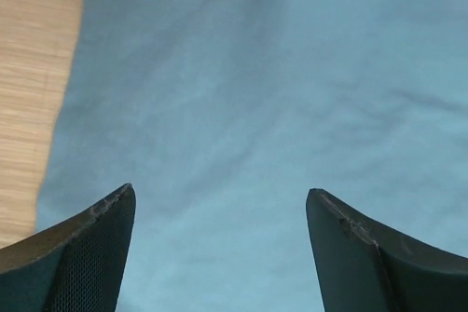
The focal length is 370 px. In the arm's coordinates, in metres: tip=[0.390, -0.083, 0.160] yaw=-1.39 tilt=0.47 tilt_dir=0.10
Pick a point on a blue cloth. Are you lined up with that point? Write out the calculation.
Blue cloth: pixel (261, 62)
Spot straight below the gripper: (217, 92)
Gap right in the picture ≈ 0.035 m
Gap up in the picture ≈ 0.023 m
Picture right, in the arm's axes = (cos(yaw), sin(yaw)) = (cos(-1.39), sin(-1.39)) = (0.180, -0.984)
Picture up, in the arm's axes = (-sin(yaw), cos(yaw)) = (0.984, 0.180)
Move = gap right × picture right + gap up × picture up = 0.035 × (0.180, -0.984) + 0.023 × (0.984, 0.180) = (0.029, -0.030) m
New position = tip + move = (0.390, -0.083) + (0.029, -0.030) = (0.419, -0.113) m
Distance to move = √(0.029² + (-0.030)²) = 0.042 m
Lined up (within 0.02 m)? 0.042 ≥ 0.02, so no
